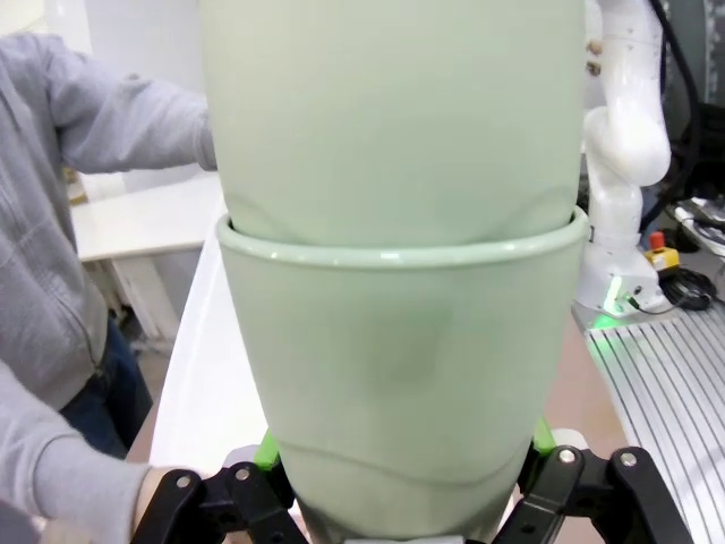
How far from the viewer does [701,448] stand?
459 millimetres

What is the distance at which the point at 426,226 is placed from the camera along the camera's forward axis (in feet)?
0.203

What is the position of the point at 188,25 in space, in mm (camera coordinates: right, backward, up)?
(-1164, -2035, 1709)

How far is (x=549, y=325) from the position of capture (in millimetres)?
74

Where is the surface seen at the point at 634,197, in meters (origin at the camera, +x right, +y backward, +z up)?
(0.497, -0.648, 0.181)

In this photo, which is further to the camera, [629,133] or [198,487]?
[629,133]

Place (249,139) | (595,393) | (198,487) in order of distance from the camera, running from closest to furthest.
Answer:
(249,139) < (198,487) < (595,393)

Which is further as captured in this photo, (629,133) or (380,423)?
(629,133)

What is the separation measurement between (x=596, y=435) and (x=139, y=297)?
221.0 cm

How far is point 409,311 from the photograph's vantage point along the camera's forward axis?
0.065m

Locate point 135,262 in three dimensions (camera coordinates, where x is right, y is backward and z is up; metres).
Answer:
(-1.208, -1.859, 0.160)

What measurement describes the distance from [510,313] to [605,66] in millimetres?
710

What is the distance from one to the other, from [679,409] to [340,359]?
0.721m

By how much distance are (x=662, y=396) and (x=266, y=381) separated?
726 millimetres

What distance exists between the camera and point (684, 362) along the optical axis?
610mm

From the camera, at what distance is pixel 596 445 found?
385 millimetres

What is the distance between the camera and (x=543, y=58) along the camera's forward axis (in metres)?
0.052

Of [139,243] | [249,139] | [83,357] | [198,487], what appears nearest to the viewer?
[249,139]

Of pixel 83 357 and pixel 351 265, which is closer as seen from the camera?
pixel 351 265

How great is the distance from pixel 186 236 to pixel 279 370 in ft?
3.563

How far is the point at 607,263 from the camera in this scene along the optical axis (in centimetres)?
71.6

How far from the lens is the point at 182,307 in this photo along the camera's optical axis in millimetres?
2117

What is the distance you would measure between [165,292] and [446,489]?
86.04 inches
